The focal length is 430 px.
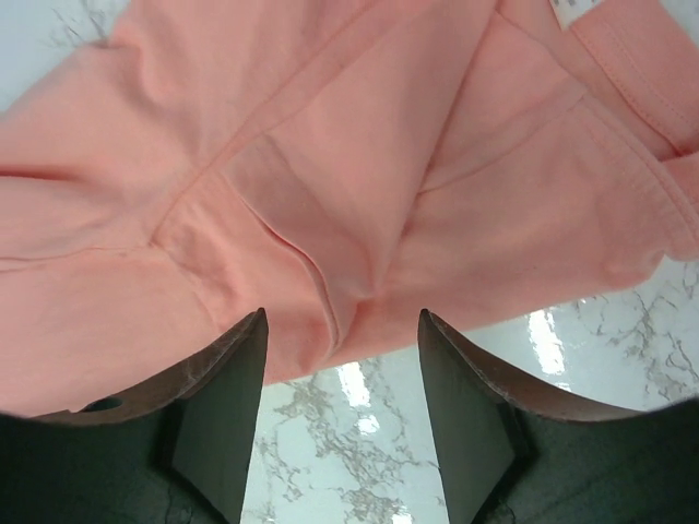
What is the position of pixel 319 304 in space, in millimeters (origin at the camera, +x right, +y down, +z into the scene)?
(-15, 21, 222)

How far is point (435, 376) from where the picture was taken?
12.2 cm

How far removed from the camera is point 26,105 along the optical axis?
0.252 metres

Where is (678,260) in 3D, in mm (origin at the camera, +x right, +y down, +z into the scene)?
(139, -1, 177)

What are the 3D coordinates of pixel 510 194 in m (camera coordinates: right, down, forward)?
(0.073, -0.031, 0.190)

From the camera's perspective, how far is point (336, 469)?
23.8cm

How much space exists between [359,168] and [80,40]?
0.178 m

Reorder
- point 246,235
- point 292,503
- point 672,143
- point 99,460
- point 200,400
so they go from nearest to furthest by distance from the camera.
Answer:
point 99,460
point 200,400
point 672,143
point 246,235
point 292,503

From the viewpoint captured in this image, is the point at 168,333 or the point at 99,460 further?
the point at 168,333

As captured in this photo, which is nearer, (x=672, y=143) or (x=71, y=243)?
(x=672, y=143)

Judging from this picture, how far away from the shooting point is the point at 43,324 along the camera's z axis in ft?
0.913

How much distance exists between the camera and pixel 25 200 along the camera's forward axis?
10.39 inches

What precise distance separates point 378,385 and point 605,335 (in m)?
0.110

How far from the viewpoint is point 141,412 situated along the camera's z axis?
2.65 inches

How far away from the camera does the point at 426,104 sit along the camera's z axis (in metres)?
0.193

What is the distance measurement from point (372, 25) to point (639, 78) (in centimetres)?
11.4

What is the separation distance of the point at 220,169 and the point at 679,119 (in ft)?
0.684

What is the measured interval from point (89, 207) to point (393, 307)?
0.189 m

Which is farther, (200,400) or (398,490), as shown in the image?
(398,490)

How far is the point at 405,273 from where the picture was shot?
0.209m

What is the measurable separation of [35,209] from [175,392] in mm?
250

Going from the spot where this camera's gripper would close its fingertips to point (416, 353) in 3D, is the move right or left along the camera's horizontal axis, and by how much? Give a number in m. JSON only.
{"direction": "right", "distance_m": 0.037}

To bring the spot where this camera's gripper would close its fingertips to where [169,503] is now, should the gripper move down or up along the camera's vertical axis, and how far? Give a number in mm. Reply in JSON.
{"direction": "down", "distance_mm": 19}

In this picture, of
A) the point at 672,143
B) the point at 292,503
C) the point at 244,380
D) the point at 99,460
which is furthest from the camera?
the point at 292,503

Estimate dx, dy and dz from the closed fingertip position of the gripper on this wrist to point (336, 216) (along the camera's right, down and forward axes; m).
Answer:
(-0.003, -0.044, 0.064)

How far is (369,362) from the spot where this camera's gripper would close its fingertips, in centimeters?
8.1

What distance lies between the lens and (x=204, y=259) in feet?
0.779
